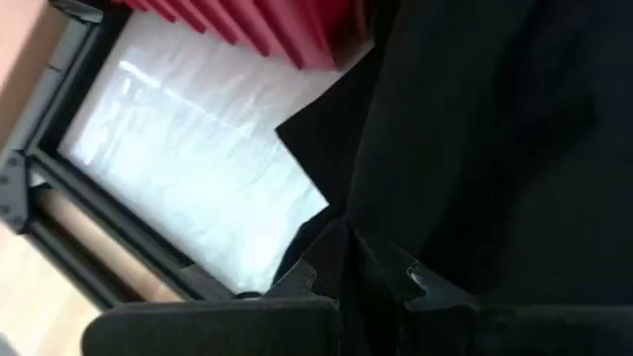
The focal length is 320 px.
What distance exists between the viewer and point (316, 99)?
244 millimetres

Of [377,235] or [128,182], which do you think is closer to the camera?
[377,235]

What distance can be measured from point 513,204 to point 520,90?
0.073 m

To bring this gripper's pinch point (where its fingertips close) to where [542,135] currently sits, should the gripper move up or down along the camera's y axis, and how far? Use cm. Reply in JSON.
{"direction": "up", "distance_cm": 4.7}

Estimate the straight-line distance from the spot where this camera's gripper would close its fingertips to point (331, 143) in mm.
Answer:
134

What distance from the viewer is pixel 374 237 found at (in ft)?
0.293

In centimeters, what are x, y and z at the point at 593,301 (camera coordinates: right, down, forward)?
(15.1, 6.6, 17.4)

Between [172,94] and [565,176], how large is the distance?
30.5 centimetres

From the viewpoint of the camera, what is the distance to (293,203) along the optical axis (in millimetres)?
240

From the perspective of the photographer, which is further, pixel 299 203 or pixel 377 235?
pixel 299 203

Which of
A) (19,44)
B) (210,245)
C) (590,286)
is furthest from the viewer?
(19,44)

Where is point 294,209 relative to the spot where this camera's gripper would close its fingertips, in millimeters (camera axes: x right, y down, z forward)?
(-29, 2, 129)

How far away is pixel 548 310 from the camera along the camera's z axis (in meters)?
0.035

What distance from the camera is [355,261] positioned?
0.299 ft

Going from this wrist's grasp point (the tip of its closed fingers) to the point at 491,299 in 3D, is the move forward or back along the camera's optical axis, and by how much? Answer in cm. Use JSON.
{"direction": "forward", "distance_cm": 7.3}

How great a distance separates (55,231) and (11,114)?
0.602 feet

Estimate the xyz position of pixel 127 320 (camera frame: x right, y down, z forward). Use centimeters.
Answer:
(-2.2, 1.6, 3.6)

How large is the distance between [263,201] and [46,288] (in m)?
0.231

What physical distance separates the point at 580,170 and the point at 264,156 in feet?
0.676

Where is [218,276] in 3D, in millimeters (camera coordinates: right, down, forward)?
(-79, 74, 249)

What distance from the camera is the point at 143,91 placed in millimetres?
299

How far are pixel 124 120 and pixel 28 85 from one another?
0.601 feet

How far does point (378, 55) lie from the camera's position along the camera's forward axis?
0.762 ft

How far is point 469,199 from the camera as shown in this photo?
7.62 inches

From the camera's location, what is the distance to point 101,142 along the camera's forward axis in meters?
0.307

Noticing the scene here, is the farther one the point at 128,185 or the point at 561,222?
the point at 128,185

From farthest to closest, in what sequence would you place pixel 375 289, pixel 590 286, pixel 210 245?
pixel 210 245 > pixel 590 286 > pixel 375 289
